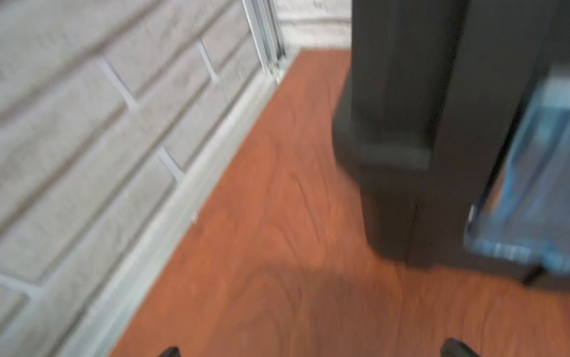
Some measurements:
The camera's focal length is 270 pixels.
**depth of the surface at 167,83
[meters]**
0.32m

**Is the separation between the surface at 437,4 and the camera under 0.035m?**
nope

